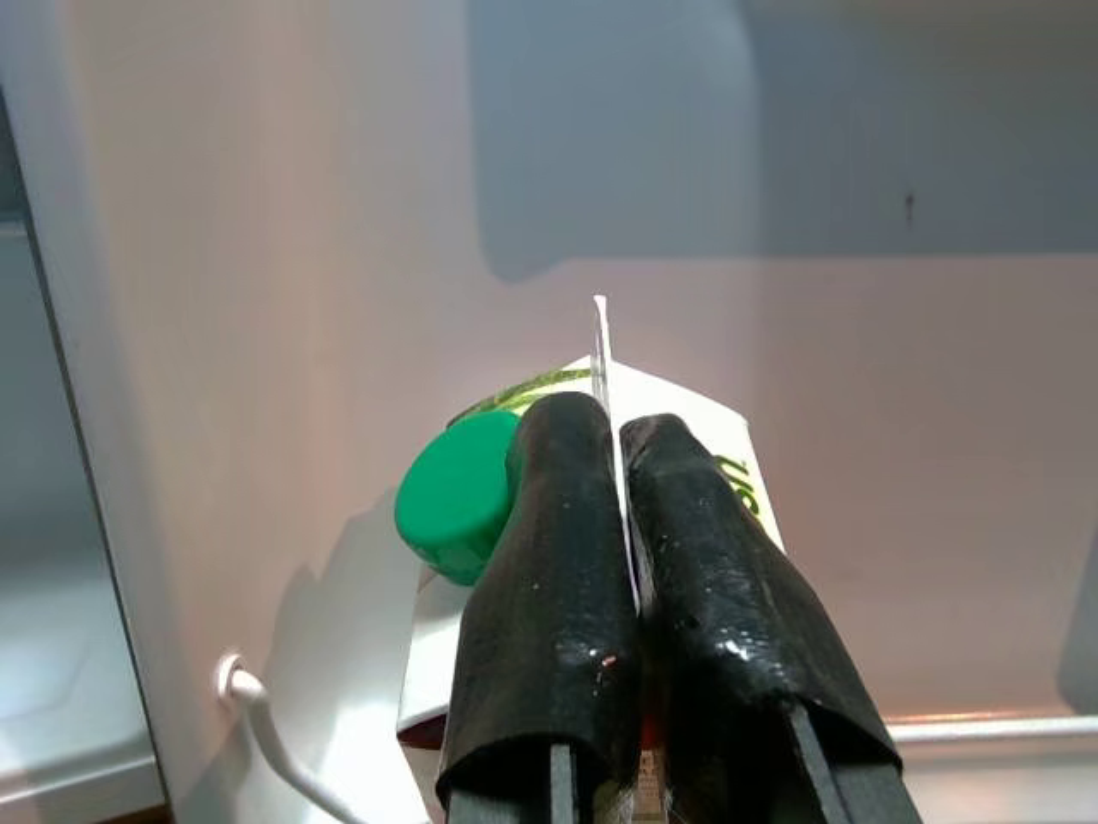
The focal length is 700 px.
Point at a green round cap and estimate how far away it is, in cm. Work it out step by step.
Position in the image: (455, 490)
Edge pixels: (427, 559), (494, 411)
Size in the image = sqrt((494 - 427)^2 + (559 - 411)^2) = 162 px
True size: about 2.5 cm
Depth = focal length * true size / size in the image = 700 * 2.5 / 162 = 10.8 cm
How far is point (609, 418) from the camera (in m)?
0.105
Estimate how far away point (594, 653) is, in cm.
5.8
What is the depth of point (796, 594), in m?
0.063
